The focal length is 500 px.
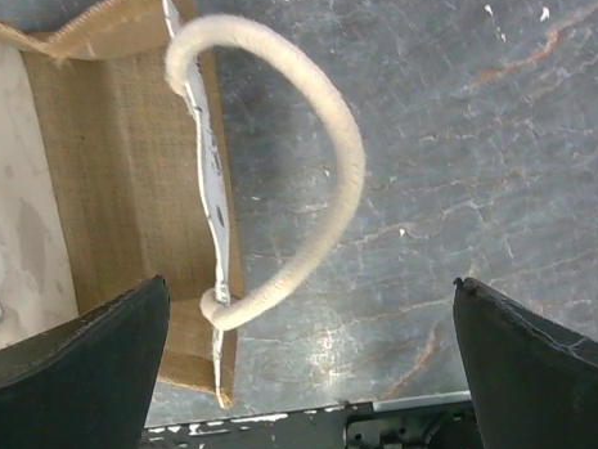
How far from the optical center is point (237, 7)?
37.0 cm

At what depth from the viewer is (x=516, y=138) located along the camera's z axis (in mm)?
409

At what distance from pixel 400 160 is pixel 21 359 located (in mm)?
349

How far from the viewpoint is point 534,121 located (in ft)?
1.340

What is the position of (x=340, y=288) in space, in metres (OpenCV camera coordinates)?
(0.035, 0.054, 0.417)

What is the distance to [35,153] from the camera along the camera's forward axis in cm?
35.2

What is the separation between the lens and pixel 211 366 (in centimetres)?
26.9

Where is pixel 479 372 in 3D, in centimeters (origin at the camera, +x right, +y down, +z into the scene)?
(4.6, 3.8, 12.5)

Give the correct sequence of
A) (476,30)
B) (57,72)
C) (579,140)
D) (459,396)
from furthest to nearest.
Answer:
(459,396)
(579,140)
(476,30)
(57,72)

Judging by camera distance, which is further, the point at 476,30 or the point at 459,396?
the point at 459,396

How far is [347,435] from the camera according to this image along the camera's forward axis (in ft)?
1.418

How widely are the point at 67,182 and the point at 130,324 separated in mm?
296

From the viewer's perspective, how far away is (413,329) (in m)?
0.430

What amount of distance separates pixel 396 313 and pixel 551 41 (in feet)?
0.833

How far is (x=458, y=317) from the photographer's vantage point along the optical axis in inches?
5.67

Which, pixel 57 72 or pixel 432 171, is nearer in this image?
pixel 57 72

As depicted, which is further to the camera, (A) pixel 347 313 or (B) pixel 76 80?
(A) pixel 347 313

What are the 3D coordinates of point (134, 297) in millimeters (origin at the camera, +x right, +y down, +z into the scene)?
(-41, 18, 126)

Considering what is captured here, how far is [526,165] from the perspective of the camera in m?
0.414

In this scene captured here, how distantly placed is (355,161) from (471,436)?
0.346m

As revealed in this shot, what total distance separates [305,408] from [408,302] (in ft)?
0.422

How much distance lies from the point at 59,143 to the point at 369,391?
32.1 cm

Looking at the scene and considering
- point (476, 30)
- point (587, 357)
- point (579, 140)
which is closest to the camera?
point (587, 357)
